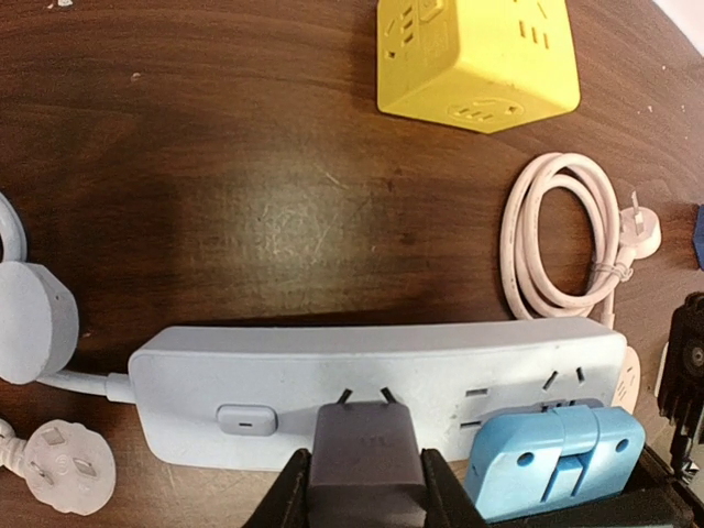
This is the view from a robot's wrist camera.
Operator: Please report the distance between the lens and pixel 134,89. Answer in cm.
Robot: The depth is 10.8 cm.
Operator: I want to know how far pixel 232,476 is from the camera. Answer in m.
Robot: 0.140 m.
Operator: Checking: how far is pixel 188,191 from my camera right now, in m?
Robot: It's 0.122 m away.
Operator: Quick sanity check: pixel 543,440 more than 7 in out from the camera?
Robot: No.
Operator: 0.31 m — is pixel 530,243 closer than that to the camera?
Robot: Yes.
